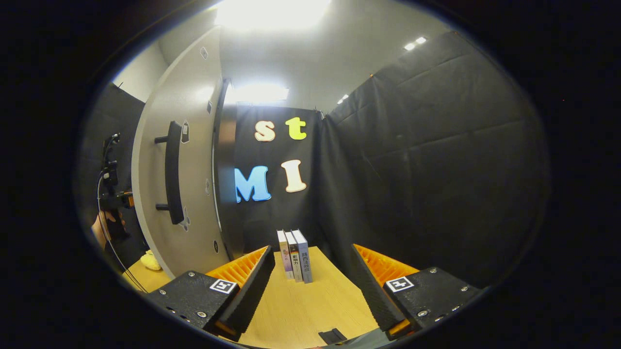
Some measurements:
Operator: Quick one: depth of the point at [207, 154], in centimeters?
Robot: 37.2 centimeters.
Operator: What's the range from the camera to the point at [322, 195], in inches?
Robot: 47.2 inches.
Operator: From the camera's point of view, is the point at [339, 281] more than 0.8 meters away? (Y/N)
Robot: N.
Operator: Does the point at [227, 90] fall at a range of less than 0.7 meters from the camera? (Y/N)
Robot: Y.
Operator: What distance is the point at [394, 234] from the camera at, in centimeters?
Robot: 67.3 centimeters.
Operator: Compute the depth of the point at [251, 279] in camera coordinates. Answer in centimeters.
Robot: 8.0 centimeters.
